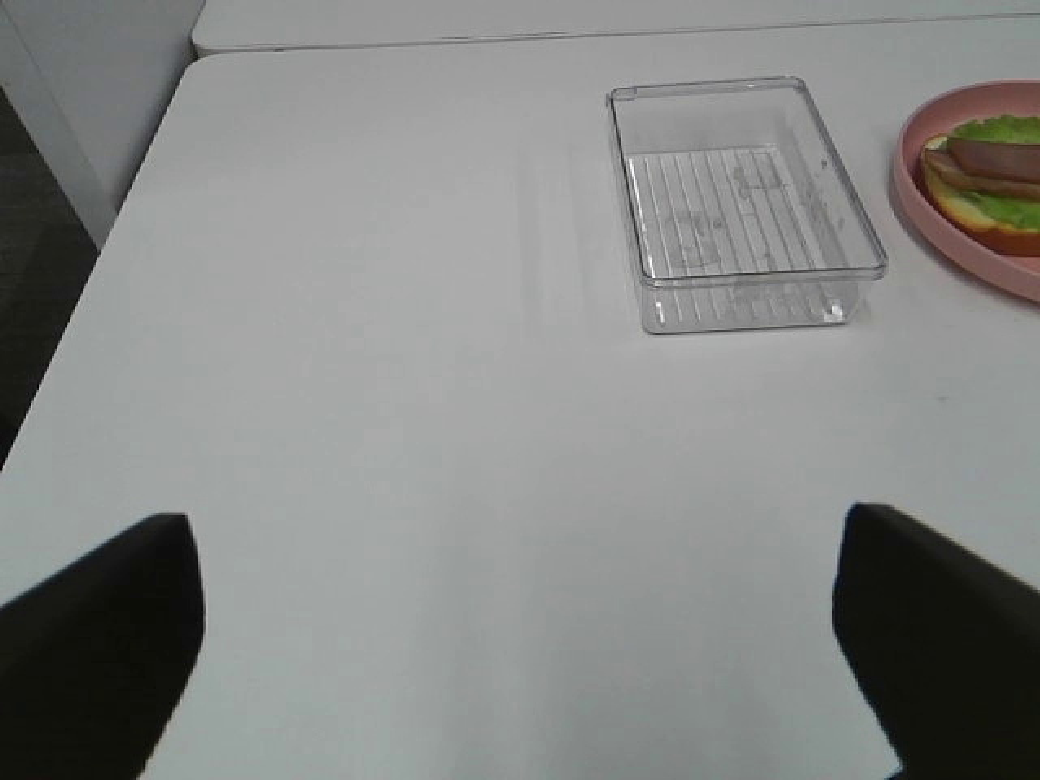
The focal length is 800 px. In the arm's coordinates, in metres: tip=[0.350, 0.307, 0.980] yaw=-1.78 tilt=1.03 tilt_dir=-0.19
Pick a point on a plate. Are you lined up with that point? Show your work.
Plate: pixel (1016, 275)
Where the gripper would land, going straight down: below the picture
Error right in the picture ≈ 0.281 m
Error up in the picture ≈ 0.268 m
Picture right, in the arm's axes = (cos(yaw), sin(yaw)) = (cos(-1.78), sin(-1.78)) = (-0.208, -0.978)
Picture up, in the arm's axes = (-sin(yaw), cos(yaw)) = (0.978, -0.208)
Move = error right × picture right + error up × picture up = 0.281 × (-0.208, -0.978) + 0.268 × (0.978, -0.208) = (0.204, -0.331) m
Target = tip + move = (0.350, 0.307) + (0.204, -0.331) = (0.554, -0.024) m
Distance to move = √(0.204² + (-0.331)²) = 0.389 m
Lined up (within 0.02 m)? 0.389 ≥ 0.02, so no
